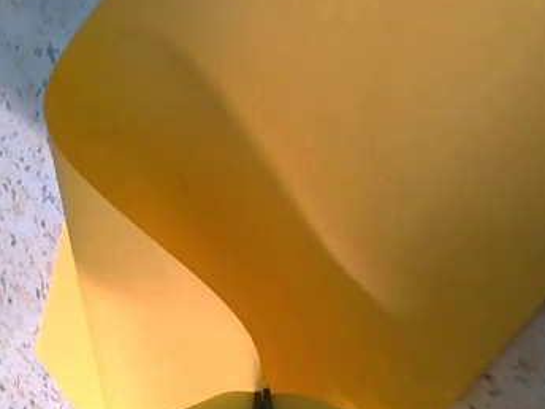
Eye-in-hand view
distance from camera to pixel (393, 260)? Round it.
Answer:
9 centimeters
How far away does pixel (125, 324) sit from the point where this was shot? Round it.
Answer:
11 centimeters
Please tell me the depth of pixel (189, 278) as seen from the camera. Round it.
Answer:
11 centimeters
Say the depth of pixel (154, 72). Round it.
Answer:
12 centimeters
how far away is pixel (537, 360) from the camera in this shot
Round it.
Answer:
8 centimeters
Camera distance of pixel (5, 208)? Round it.
Answer:
18 centimeters
